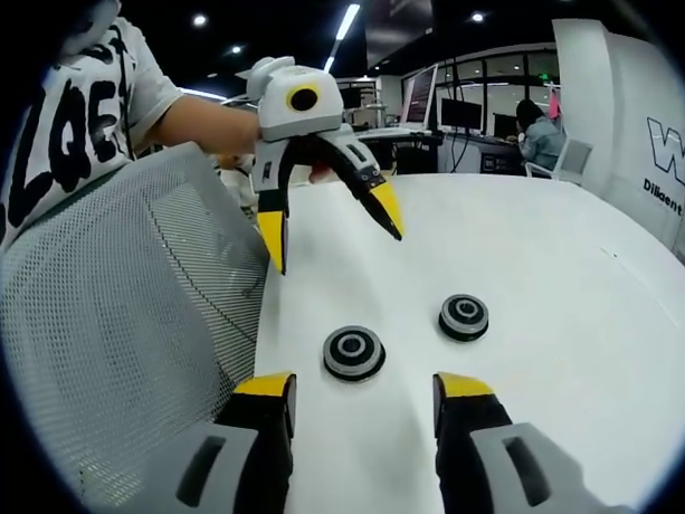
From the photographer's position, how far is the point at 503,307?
0.189 m

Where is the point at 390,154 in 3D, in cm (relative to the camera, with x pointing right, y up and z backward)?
(61.6, 134.7, -286.0)

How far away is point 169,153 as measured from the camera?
206mm

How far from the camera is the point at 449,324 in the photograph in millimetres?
166

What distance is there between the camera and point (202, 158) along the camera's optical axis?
0.911 ft

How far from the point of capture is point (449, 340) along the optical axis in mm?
172

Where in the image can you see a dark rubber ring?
(327, 354)

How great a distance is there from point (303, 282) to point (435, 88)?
689 mm

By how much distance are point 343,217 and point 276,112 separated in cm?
24.5

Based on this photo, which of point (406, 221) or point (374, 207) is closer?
point (374, 207)

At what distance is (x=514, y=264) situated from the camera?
0.800 ft

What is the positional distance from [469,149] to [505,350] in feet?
6.551

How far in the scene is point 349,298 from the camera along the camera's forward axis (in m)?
0.229

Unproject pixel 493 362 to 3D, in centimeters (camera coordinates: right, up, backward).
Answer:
(11.8, -8.3, -14.5)

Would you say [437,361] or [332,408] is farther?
[437,361]

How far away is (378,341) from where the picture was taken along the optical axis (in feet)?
0.531

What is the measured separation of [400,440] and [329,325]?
116 mm

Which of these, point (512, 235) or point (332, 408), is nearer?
point (332, 408)
